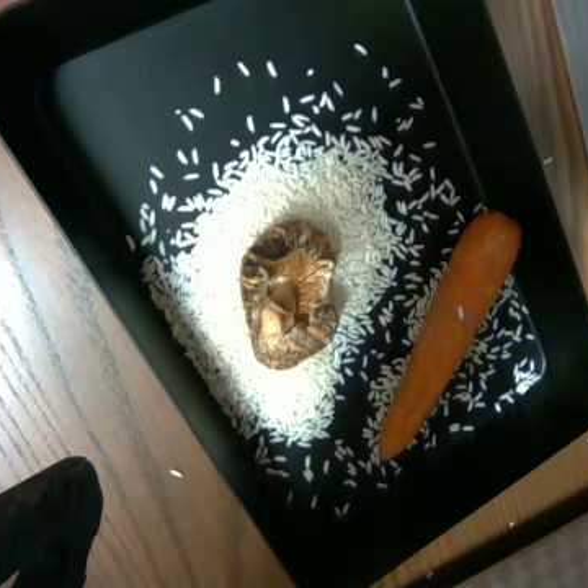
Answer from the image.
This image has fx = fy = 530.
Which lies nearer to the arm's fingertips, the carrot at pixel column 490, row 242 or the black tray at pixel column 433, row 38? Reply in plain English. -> Weighing the carrot against the black tray, the one closer to the hand is the carrot.
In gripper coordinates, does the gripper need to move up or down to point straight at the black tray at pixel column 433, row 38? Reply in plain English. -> In the tool frame, the vertical direction toward the black tray at pixel column 433, row 38 is up.
